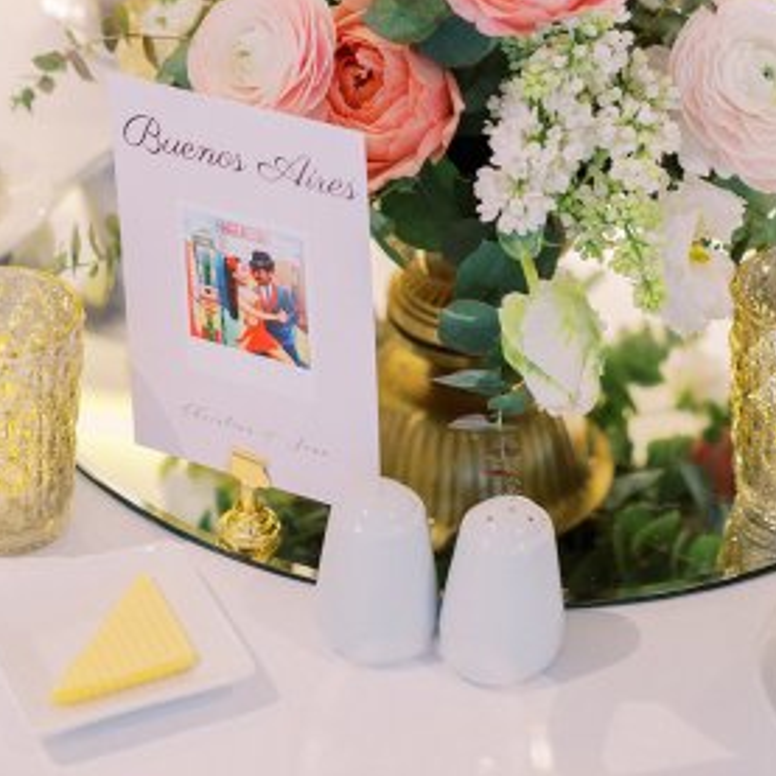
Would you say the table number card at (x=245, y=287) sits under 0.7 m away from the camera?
No.
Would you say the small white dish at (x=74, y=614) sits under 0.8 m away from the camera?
No.
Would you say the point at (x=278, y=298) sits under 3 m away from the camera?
Yes.
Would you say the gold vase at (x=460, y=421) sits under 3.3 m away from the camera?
Yes.
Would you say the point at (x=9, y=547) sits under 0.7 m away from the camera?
No.
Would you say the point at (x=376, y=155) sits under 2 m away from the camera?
Yes.
